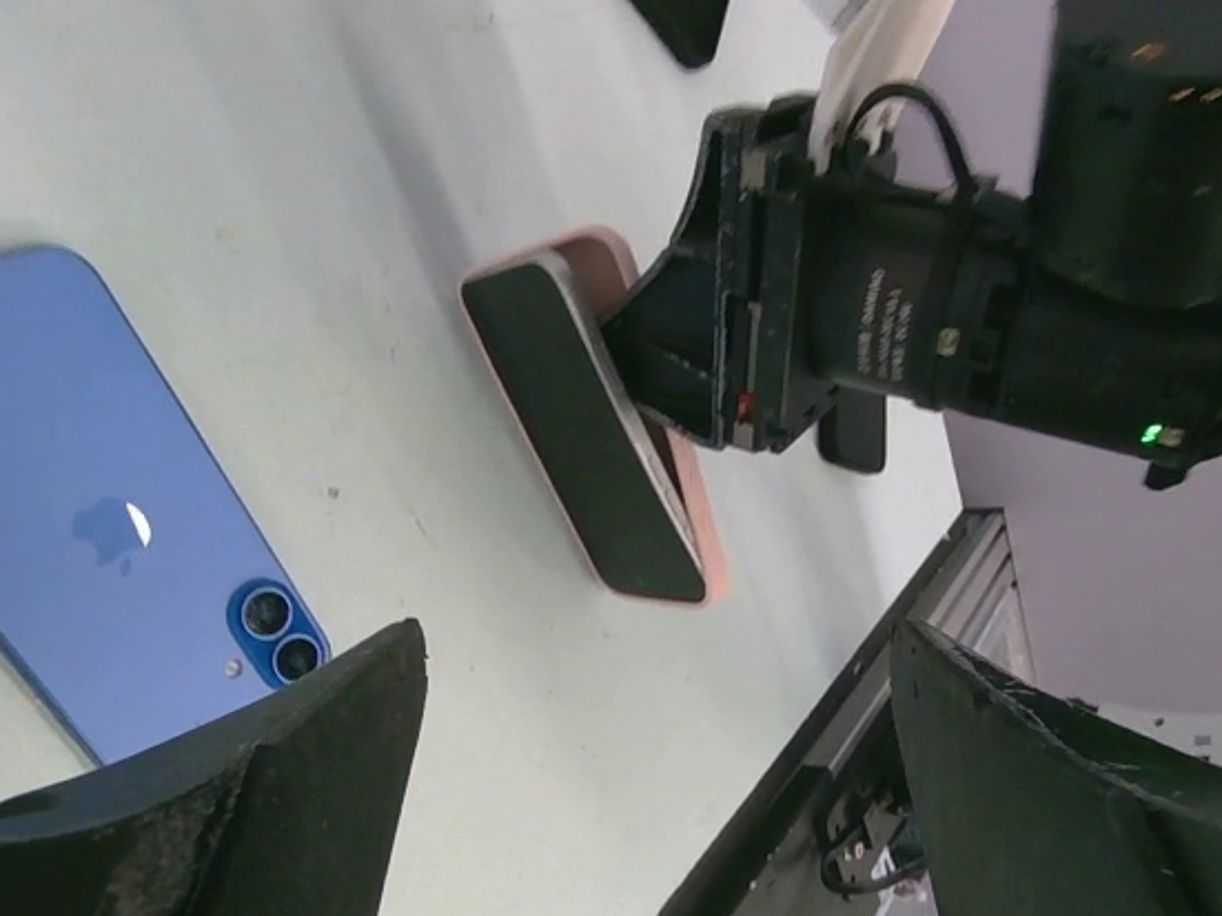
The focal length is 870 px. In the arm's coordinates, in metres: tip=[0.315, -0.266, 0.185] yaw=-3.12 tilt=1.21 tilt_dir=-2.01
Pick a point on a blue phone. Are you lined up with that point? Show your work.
Blue phone: at (109, 555)
Where the gripper would land if it went straight down: (233, 642)
Gap right in the picture ≈ -0.034 m
Gap up in the picture ≈ 0.024 m
Picture right, in the arm's axes = (cos(yaw), sin(yaw)) = (cos(-3.12), sin(-3.12)) = (-1.000, -0.022)
Picture up, in the arm's axes = (-sin(yaw), cos(yaw)) = (0.022, -1.000)
Move = gap right × picture right + gap up × picture up = -0.034 × (-1.000, -0.022) + 0.024 × (0.022, -1.000) = (0.035, -0.023) m
Target = tip + move = (0.315, -0.266) + (0.035, -0.023) = (0.350, -0.289) m
Length of the move = √(0.035² + (-0.023)²) = 0.042 m
Lined up (within 0.02 m)? 0.042 ≥ 0.02, so no
